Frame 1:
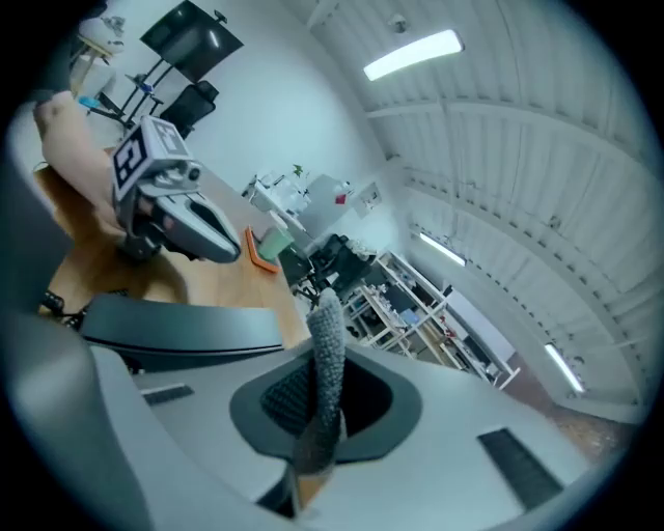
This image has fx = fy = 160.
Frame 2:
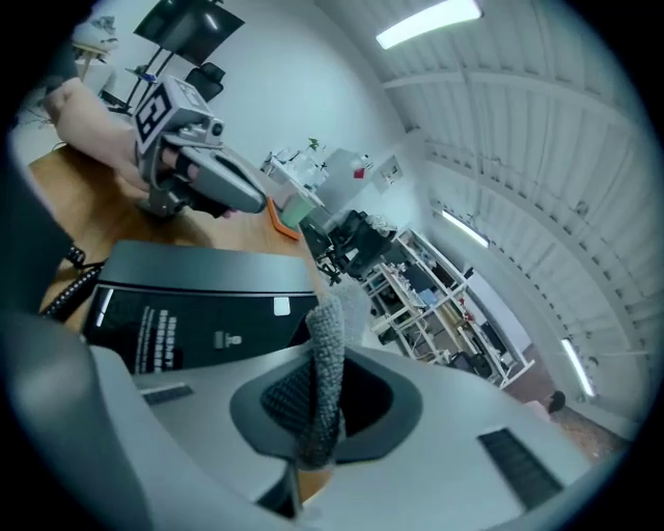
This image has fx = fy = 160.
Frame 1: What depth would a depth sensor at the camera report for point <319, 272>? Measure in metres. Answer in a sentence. Looking through the camera, point <319, 272> is about 2.22 metres away.
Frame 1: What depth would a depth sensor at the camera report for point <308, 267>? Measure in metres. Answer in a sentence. The range from the camera to point <308, 267> is 2.10 metres.
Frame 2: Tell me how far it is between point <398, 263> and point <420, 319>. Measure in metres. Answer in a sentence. Taking depth into account, point <398, 263> and point <420, 319> are 1.29 metres apart.
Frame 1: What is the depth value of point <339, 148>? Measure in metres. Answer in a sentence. In camera coordinates, point <339, 148> has a depth of 2.22 metres.
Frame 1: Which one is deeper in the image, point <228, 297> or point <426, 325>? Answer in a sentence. In terms of distance to the camera, between point <426, 325> and point <228, 297> the larger belongs to point <426, 325>.
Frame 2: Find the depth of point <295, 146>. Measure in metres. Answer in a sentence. Point <295, 146> has a depth from the camera of 1.95 metres.
